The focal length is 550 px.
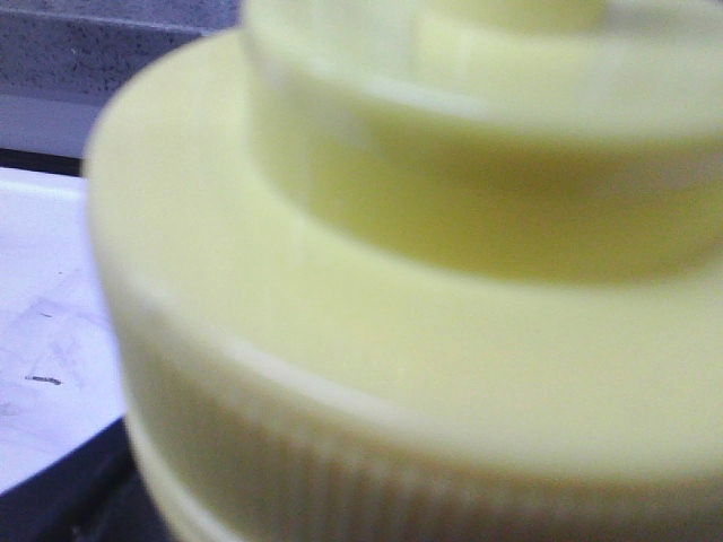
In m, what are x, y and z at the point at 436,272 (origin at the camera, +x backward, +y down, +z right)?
(-0.169, 0.005, 0.024)

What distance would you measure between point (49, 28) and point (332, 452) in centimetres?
25.8

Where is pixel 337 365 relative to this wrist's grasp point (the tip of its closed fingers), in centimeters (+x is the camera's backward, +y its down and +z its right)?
(-0.7, -0.8, -0.8)

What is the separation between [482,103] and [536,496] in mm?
170

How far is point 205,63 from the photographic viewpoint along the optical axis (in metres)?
0.24

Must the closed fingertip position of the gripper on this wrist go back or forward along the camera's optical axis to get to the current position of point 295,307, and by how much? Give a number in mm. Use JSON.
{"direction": "forward", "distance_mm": 27}

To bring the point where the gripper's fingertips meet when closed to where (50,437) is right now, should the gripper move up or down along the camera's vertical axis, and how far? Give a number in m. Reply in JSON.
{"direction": "down", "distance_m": 0.033}

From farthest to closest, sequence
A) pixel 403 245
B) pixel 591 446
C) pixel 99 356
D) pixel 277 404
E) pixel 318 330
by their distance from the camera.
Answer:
pixel 99 356, pixel 403 245, pixel 318 330, pixel 277 404, pixel 591 446

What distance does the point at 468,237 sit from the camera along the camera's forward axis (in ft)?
0.67

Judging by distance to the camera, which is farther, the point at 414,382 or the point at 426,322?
the point at 426,322

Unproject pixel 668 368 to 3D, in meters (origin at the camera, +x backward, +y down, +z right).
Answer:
(-0.123, 0.024, 0.068)

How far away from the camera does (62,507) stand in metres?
0.07

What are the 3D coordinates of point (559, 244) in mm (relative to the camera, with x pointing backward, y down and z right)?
(-210, -5, 76)

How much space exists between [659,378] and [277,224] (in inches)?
4.40

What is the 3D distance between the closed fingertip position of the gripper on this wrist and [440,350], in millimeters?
23

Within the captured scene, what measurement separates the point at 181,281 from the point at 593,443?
0.10 metres

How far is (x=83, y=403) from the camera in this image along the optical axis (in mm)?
215

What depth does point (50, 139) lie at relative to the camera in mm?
325

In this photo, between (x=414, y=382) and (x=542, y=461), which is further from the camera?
(x=414, y=382)

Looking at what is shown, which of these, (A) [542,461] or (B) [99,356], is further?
(B) [99,356]

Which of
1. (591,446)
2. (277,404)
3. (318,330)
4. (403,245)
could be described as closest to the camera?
(591,446)

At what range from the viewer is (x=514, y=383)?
11.5 cm

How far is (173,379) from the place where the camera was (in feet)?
0.42

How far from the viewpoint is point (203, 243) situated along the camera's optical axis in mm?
163

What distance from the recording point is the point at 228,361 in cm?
12.4

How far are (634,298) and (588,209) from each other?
0.07 m

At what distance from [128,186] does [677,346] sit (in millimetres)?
167
